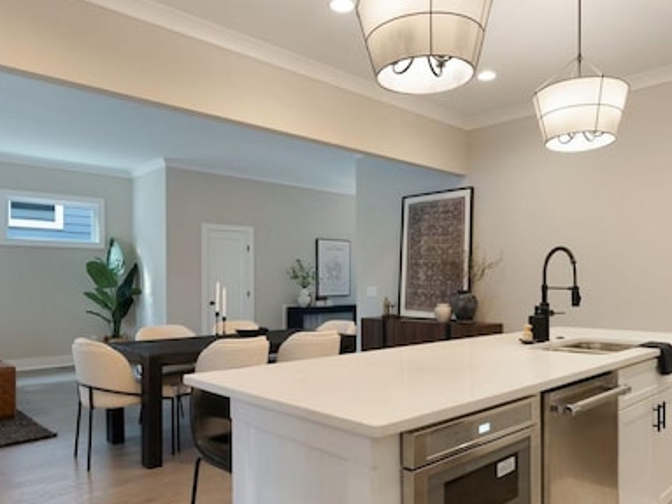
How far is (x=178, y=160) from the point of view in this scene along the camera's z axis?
7237 mm

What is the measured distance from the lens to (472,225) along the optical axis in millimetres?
5523

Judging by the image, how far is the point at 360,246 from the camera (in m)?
6.55

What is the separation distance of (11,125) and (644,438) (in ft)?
21.0

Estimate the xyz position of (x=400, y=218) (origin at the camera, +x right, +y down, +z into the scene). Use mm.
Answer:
(781, -384, 6125)

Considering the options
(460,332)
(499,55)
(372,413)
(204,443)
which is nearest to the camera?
(372,413)

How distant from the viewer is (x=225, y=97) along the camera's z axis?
3.71 metres

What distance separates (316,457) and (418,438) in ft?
0.90

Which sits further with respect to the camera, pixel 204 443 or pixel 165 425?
pixel 165 425

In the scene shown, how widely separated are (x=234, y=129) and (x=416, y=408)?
4.80m

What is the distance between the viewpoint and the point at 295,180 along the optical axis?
8.45 meters

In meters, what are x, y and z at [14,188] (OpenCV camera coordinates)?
(-4.23, -0.81, 7.19)

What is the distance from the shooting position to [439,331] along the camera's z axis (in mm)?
5161

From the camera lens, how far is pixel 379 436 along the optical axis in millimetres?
1117

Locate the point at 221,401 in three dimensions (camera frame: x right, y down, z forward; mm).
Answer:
(-472, 627, 2163)

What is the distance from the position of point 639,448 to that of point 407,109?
12.1ft

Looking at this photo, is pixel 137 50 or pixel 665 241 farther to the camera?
pixel 665 241

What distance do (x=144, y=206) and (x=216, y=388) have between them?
6.78 m

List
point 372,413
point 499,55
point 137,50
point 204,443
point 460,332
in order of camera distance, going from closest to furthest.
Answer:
point 372,413 < point 204,443 < point 137,50 < point 499,55 < point 460,332

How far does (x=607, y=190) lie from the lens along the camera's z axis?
4527mm

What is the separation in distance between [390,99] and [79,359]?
3.33 m

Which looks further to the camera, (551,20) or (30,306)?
(30,306)

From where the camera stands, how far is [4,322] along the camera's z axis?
702 cm
